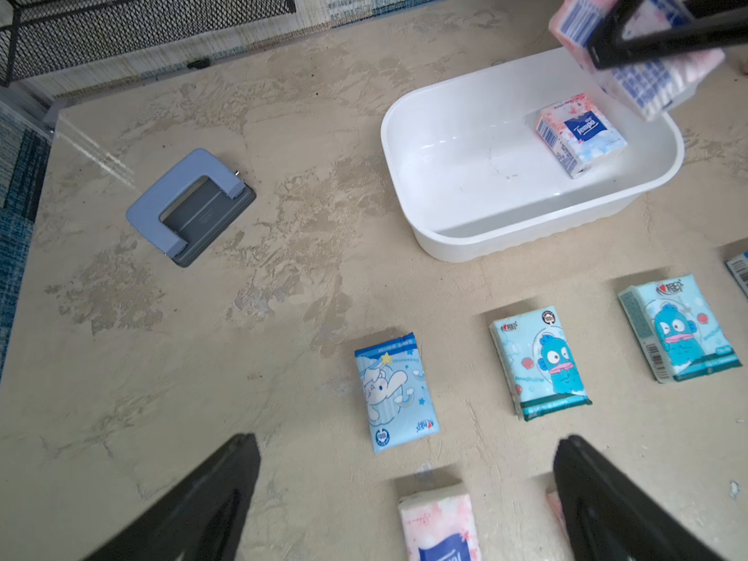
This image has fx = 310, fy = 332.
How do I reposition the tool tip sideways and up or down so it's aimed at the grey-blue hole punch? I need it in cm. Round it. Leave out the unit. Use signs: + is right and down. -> (-22, 0)
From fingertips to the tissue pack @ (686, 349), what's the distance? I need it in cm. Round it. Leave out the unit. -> 25
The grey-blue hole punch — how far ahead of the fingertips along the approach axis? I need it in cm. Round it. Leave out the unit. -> 26
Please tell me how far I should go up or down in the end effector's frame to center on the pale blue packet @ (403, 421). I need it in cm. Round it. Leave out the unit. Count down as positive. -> 11
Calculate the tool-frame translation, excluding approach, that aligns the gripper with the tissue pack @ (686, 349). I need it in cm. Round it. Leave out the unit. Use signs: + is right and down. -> (21, 7)
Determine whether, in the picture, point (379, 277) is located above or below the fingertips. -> above
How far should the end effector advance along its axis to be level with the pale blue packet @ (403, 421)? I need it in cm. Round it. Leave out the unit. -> 10
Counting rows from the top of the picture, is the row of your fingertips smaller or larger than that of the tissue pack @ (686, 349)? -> larger
